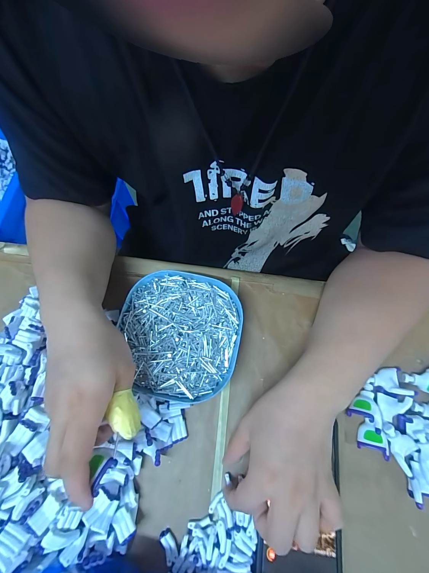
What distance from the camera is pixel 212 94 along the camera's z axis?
0.181 metres

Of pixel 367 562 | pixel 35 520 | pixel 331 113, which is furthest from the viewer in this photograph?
pixel 367 562

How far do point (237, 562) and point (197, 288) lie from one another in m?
0.270

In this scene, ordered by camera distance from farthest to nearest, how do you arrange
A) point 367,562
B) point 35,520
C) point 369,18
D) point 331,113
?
point 367,562 → point 35,520 → point 331,113 → point 369,18

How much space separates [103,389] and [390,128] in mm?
291

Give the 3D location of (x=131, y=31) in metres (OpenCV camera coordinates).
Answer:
(-0.053, -0.163, 0.155)

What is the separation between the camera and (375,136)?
0.584 feet

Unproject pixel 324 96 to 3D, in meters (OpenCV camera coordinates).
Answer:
(0.077, -0.131, 0.168)

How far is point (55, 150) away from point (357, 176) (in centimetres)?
29.3

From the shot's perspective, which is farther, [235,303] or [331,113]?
[235,303]

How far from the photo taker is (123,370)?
0.216m

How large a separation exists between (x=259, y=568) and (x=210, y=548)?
0.157 ft

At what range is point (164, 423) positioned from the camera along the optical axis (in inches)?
10.38

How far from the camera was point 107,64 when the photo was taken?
17.3cm

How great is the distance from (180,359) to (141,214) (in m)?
0.309

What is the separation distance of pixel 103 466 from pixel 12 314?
0.231m

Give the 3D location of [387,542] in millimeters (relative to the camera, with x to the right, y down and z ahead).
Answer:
(173, 256, 242)

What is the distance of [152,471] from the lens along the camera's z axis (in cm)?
26.0

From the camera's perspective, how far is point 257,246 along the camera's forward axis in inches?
13.70

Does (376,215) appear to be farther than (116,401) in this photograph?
Yes

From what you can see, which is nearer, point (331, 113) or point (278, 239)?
point (331, 113)

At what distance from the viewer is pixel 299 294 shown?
0.323 m

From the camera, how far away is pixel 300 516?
196mm
